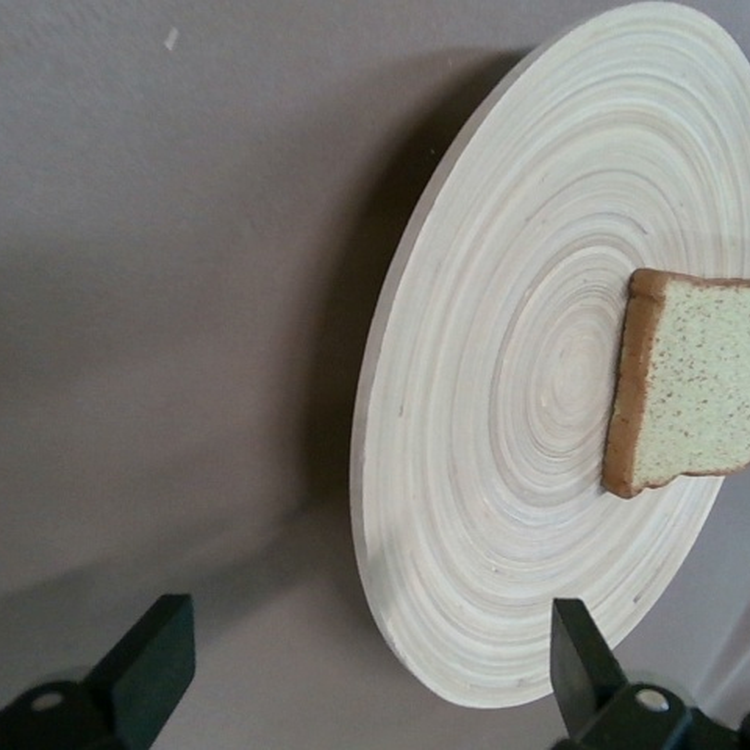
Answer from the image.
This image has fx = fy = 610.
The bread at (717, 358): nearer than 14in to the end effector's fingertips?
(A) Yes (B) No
A

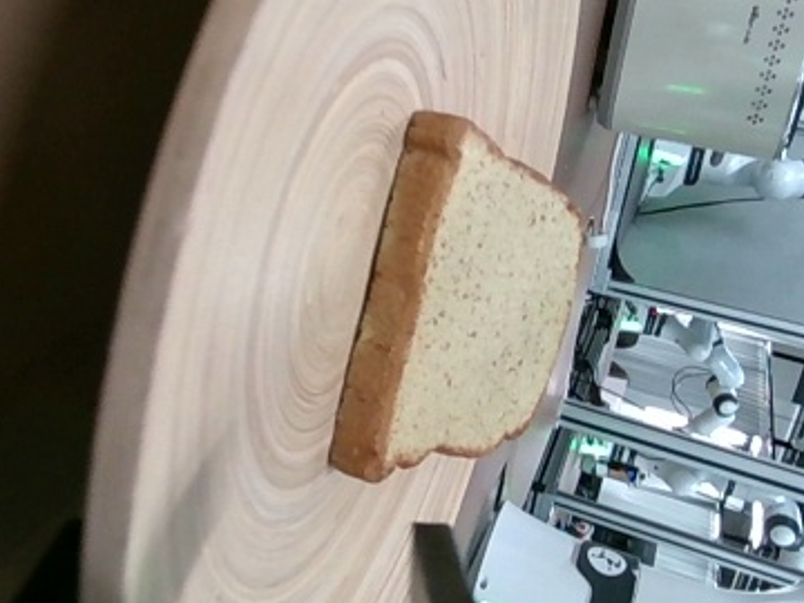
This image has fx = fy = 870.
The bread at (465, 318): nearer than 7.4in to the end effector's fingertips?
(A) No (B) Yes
B

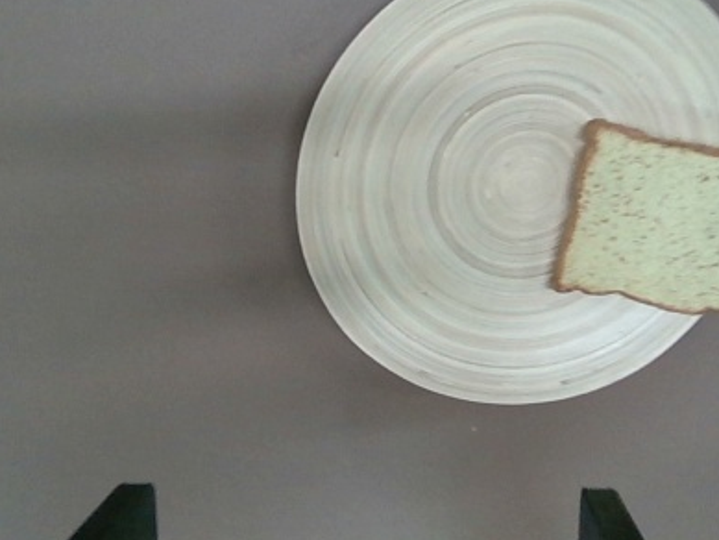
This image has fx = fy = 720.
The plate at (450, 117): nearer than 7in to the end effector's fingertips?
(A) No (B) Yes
A

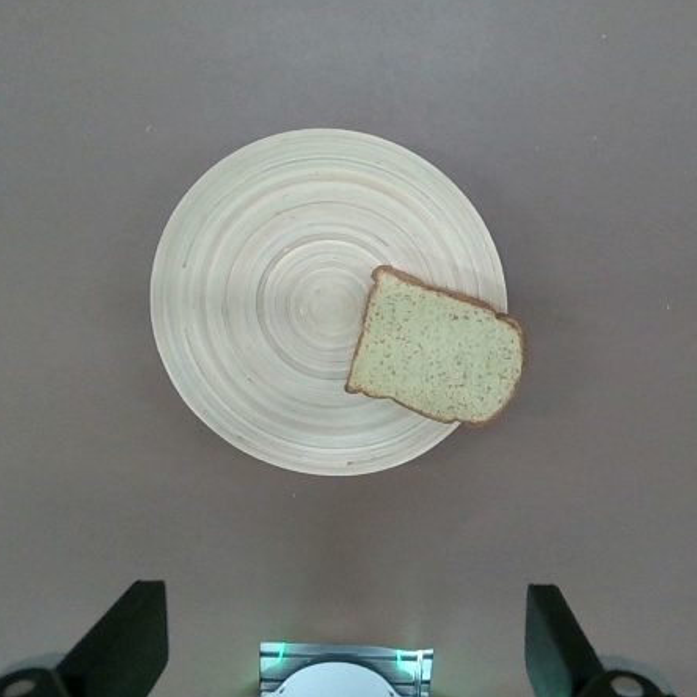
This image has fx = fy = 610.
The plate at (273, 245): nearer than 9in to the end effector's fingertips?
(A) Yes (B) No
B

